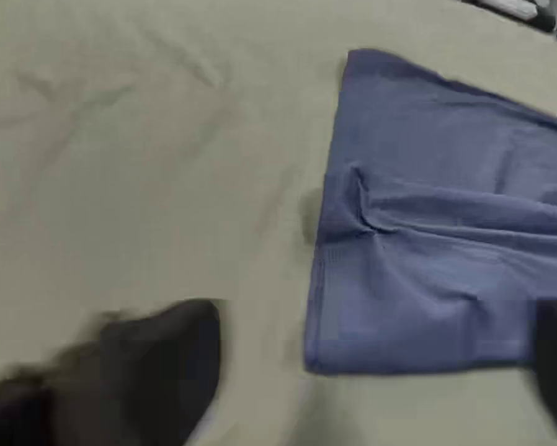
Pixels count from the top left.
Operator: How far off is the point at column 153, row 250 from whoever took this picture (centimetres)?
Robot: 20.1 cm.
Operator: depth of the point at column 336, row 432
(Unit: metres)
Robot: 0.149 m.
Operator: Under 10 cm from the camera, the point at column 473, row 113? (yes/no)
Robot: No.
